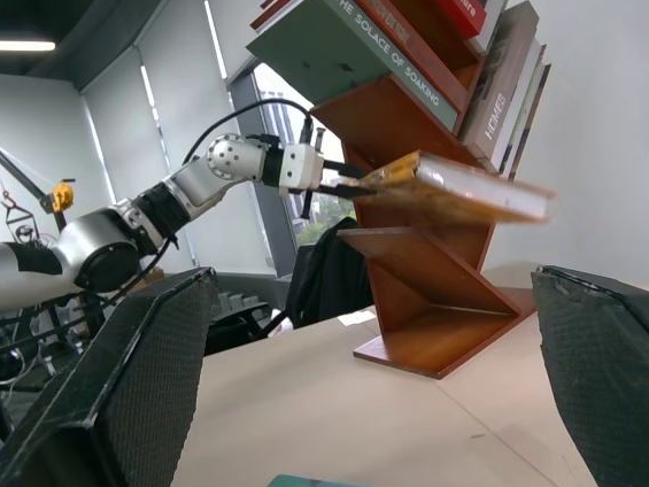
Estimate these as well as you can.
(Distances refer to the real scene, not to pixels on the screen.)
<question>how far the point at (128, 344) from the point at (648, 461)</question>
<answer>0.076 metres.</answer>
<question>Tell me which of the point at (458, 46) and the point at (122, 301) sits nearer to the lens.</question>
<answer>The point at (122, 301).</answer>
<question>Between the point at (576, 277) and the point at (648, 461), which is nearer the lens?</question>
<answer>The point at (648, 461).</answer>
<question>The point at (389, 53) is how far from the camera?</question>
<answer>0.451 metres.</answer>
